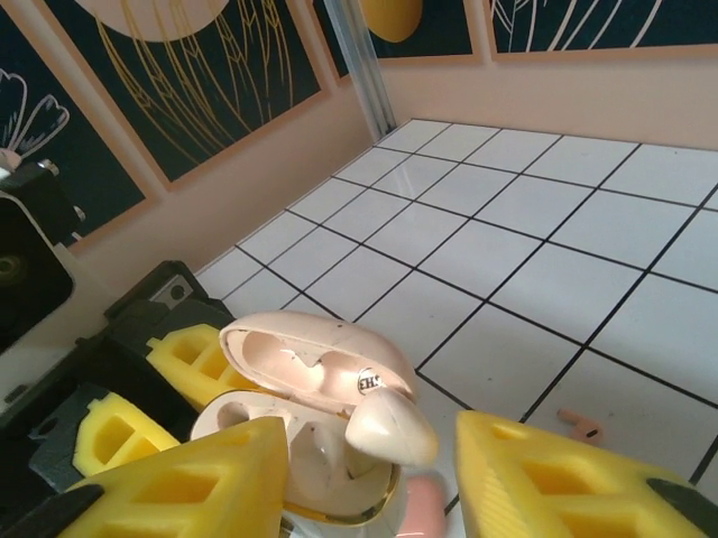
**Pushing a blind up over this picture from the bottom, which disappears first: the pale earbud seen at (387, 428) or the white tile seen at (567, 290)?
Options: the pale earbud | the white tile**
the pale earbud

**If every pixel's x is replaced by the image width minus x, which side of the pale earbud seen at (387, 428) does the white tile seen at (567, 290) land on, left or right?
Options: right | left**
left

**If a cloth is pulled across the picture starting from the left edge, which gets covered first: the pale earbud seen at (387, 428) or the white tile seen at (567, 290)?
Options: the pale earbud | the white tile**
the pale earbud

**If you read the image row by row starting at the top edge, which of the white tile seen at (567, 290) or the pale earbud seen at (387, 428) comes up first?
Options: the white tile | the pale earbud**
the white tile

